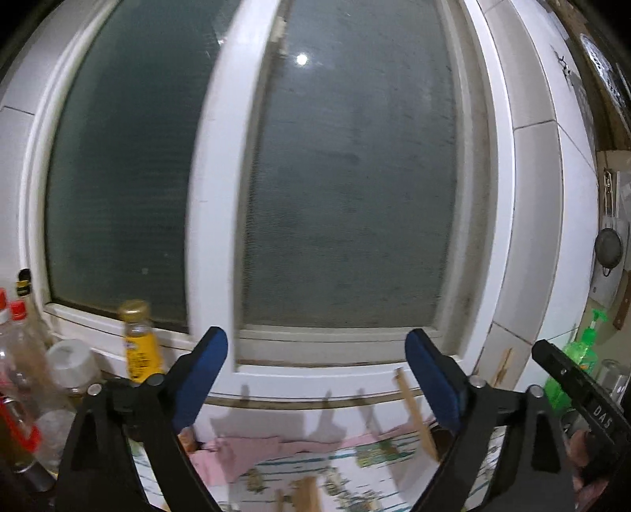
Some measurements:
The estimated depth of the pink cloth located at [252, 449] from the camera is 9.3 inches.
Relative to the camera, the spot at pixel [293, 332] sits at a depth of 10.9 inches.
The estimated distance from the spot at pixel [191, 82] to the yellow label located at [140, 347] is 12.1 inches.
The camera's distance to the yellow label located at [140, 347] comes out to 7.0 inches.
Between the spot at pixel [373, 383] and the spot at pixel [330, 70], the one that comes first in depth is the spot at pixel [330, 70].
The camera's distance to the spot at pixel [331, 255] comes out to 10.4 inches.
